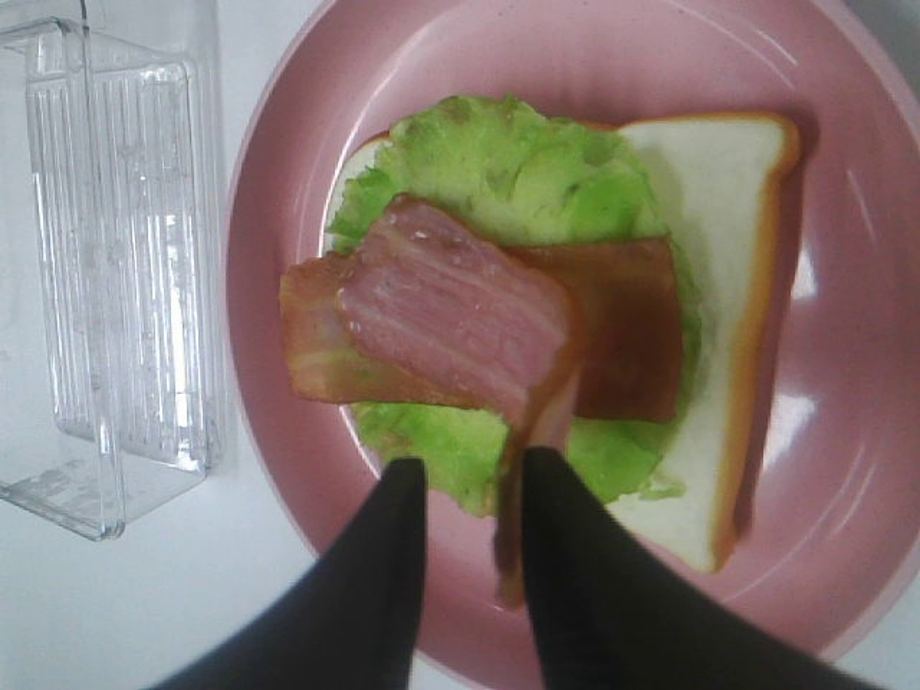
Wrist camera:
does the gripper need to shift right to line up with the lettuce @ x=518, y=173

Yes

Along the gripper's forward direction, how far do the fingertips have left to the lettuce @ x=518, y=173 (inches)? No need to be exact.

Roughly 3 inches

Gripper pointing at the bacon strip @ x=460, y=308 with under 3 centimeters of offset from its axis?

Yes

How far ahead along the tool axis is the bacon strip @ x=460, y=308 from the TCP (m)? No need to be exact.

Roughly 0.08 meters

